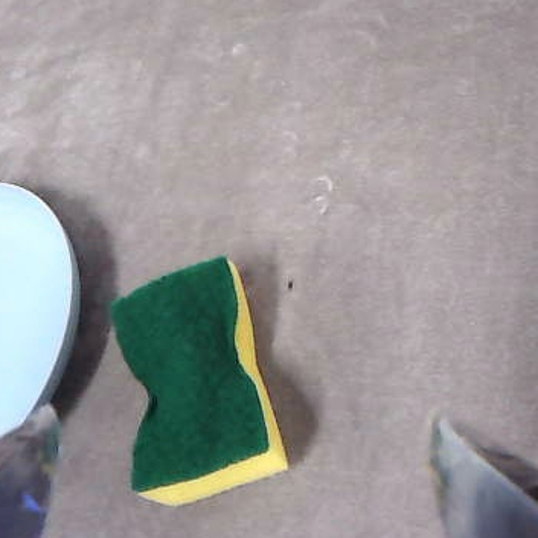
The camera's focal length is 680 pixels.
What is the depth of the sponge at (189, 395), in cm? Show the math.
Real size ≈ 10.3 cm
Edges: (160, 279), (214, 493)
Apparent size = √((214 − 160)² + (493 − 279)²) = 221 px
Distance = focal length × real size ÷ apparent size = 680 × 10.3 ÷ 221 = 31.7 cm
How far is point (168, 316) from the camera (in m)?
0.32
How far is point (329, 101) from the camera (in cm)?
37.5
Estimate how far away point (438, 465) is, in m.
0.13
